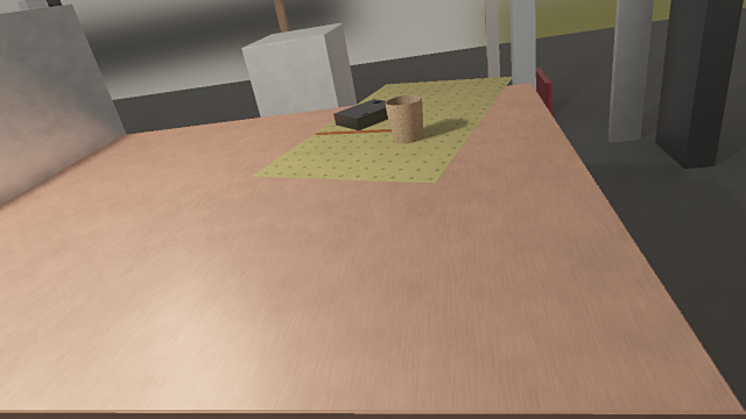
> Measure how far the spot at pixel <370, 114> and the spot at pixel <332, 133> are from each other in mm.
about 96 mm
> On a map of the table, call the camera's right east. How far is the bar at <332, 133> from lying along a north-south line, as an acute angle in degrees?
about 65°
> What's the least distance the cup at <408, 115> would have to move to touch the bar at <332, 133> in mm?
about 33 mm
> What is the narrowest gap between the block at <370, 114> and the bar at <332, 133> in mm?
about 8 mm
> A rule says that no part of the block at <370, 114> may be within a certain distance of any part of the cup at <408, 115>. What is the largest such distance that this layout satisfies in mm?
about 116 mm
